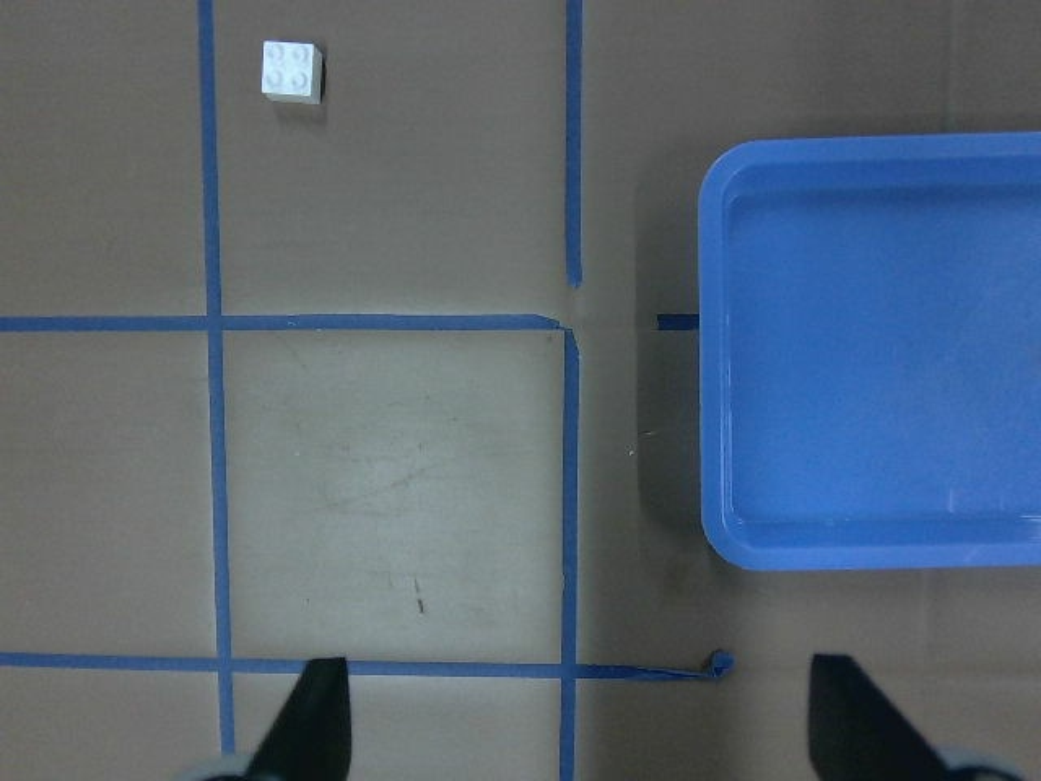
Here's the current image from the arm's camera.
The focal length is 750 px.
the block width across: 3.6 centimetres
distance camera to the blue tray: 48.7 centimetres
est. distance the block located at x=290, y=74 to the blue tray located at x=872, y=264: 39.0 centimetres
